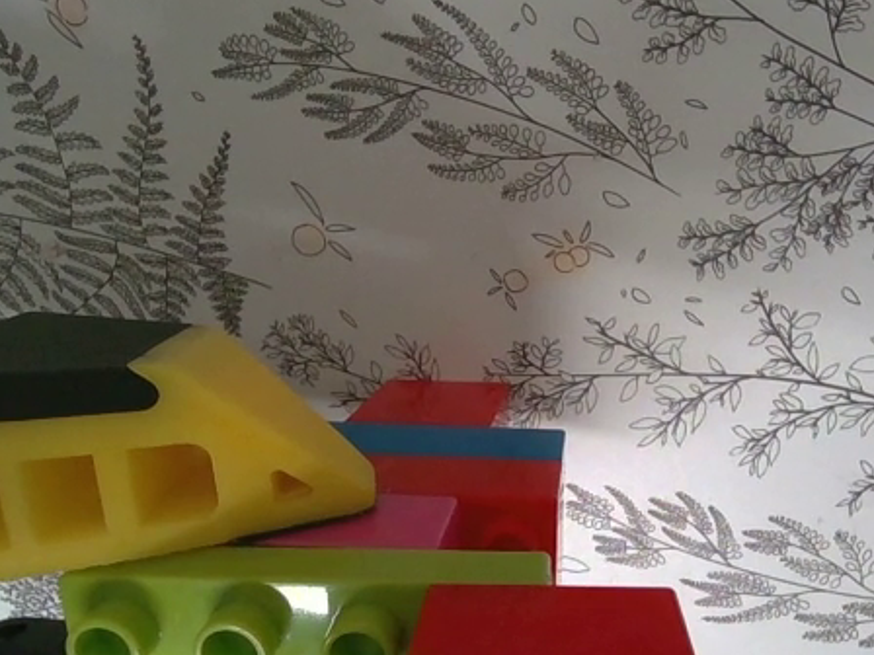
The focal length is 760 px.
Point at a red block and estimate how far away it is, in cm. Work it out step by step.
Position in the image: (402, 400)
Opposite edges: (368, 401), (508, 405)
Span in the image = sqrt((508 - 368)^2 + (405 - 401)^2) = 140 px
Physical span: about 3.3 cm
Distance = focal length * physical span / span in the image = 760 * 3.3 / 140 = 17.9 cm
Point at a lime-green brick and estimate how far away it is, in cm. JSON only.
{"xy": [194, 648], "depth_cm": 9.6}
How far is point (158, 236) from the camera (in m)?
0.191
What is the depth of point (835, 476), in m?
0.198
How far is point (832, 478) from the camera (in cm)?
19.8
